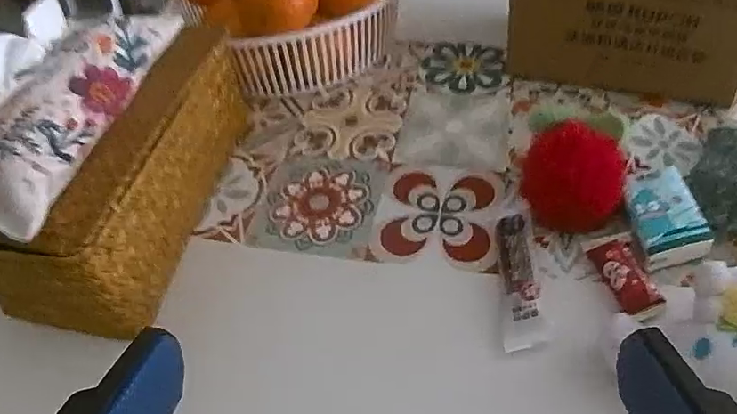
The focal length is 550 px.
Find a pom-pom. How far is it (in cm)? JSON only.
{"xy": [571, 182], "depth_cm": 34.9}
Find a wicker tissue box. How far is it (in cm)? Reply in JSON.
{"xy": [101, 263], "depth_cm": 28.8}
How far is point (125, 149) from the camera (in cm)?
33.5
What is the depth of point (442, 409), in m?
0.291
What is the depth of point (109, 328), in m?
0.324
